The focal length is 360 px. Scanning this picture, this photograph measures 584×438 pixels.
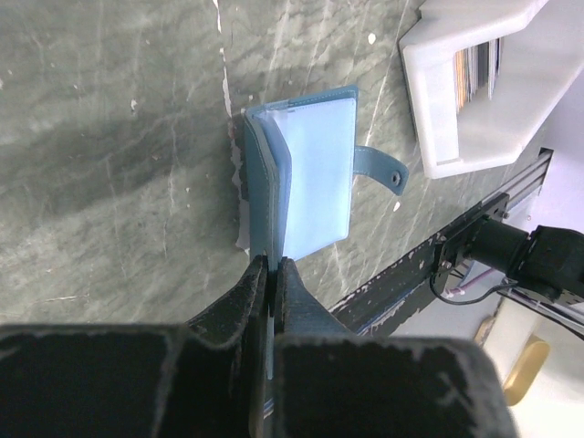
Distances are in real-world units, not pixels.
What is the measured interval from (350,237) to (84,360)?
29.1 cm

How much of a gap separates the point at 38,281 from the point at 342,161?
0.168m

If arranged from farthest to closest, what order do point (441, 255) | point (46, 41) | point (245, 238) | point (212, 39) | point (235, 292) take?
point (441, 255), point (245, 238), point (212, 39), point (46, 41), point (235, 292)

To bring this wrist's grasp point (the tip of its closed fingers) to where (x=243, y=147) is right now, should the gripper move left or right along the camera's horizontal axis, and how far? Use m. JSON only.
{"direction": "left", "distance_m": 0.029}

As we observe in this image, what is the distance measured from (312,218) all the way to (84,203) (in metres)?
0.124

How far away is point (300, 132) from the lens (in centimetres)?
19.3

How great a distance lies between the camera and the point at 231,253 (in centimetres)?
22.9

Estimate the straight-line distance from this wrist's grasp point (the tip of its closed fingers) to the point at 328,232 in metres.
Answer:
0.090

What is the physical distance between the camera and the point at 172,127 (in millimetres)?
173

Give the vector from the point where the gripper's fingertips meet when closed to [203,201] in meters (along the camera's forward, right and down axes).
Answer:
(0.051, -0.050, -0.030)

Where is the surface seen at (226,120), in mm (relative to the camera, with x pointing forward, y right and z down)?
(192, -35, -54)

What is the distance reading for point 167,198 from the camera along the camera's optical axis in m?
0.185

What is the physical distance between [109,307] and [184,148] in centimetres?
9.3

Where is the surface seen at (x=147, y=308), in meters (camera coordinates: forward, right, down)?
(0.203, -0.082, 0.050)

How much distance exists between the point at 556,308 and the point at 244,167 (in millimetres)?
772

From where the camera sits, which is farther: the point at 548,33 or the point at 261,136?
the point at 548,33

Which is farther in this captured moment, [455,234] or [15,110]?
[455,234]

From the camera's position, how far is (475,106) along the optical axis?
31.7 centimetres

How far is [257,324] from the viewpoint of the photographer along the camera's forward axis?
82 millimetres

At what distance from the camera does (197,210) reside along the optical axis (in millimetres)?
200

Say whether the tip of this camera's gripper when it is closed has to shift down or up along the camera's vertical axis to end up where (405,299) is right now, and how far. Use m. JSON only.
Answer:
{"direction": "down", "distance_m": 0.077}

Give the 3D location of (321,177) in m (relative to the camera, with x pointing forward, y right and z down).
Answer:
(0.213, 0.018, -0.026)

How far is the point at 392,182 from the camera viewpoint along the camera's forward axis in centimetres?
22.6

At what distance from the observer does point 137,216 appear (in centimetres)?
17.8

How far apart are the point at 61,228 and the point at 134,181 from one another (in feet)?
0.123

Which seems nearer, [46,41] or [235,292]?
[235,292]

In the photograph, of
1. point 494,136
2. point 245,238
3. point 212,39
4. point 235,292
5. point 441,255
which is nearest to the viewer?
point 235,292
